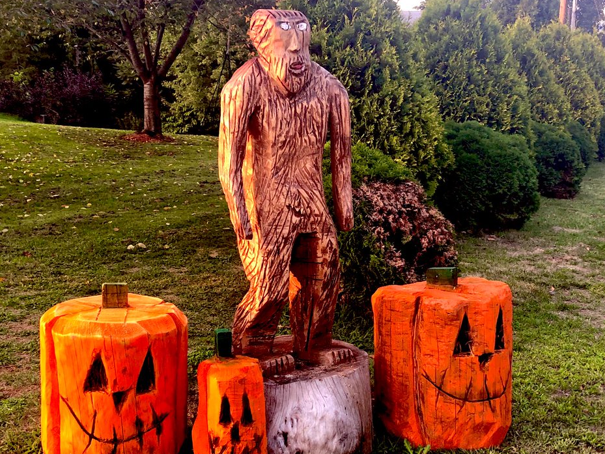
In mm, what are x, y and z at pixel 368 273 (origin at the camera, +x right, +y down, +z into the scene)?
(529, 376, 5132)

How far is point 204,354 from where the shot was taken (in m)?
4.65

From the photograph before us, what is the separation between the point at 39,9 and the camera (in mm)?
9088

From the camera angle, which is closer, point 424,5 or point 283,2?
point 283,2

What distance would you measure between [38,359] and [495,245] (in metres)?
5.84

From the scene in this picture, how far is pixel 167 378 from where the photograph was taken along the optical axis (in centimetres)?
290

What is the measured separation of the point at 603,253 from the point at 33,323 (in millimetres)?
6542

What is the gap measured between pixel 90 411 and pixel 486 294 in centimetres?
198

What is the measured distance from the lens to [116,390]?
2752 millimetres

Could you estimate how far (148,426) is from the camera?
2836 millimetres

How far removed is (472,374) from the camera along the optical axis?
10.5 feet

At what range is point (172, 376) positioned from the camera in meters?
2.92

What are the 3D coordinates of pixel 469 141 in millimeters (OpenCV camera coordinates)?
(2304, -1187, 9010)

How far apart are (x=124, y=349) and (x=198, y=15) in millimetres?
11405

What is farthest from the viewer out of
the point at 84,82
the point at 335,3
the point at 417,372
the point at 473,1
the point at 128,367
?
the point at 84,82

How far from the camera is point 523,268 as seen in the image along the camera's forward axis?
721cm

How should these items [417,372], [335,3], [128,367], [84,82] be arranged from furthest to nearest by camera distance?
[84,82], [335,3], [417,372], [128,367]

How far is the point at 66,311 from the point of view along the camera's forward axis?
297 cm

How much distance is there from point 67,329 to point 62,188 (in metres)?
7.79

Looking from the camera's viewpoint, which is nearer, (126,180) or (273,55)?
(273,55)

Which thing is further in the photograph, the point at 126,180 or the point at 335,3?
the point at 126,180

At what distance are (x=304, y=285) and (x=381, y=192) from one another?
7.09ft

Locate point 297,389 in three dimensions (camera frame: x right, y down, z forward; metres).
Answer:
(-0.02, 0.78, 3.06)
